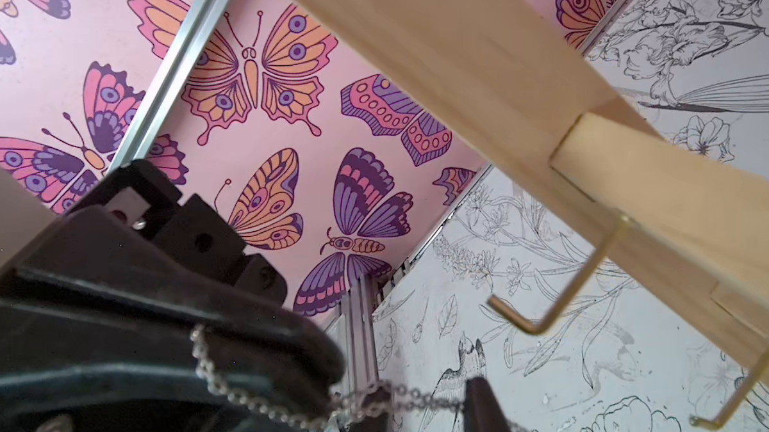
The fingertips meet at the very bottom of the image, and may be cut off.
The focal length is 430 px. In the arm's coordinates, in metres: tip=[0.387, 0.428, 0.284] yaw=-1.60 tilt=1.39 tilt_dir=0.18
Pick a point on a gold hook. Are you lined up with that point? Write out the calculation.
Gold hook: pixel (596, 258)
Going straight down, the gripper lands at: (428, 405)
Error right in the picture ≈ 0.044 m
Error up in the picture ≈ 0.017 m
Picture right, in the arm's axes = (cos(yaw), sin(yaw)) = (cos(-1.60), sin(-1.60)) = (-0.029, -1.000)
Picture up, in the arm's axes = (-sin(yaw), cos(yaw)) = (1.000, -0.029)
Move = error right × picture right + error up × picture up = 0.044 × (-0.029, -1.000) + 0.017 × (1.000, -0.029) = (0.016, -0.044) m
Target = tip + move = (0.387, 0.428) + (0.016, -0.044) = (0.403, 0.384) m
Length of the move = √(0.016² + (-0.044)²) = 0.047 m
Lined up (within 0.02 m)? 0.047 ≥ 0.02, so no
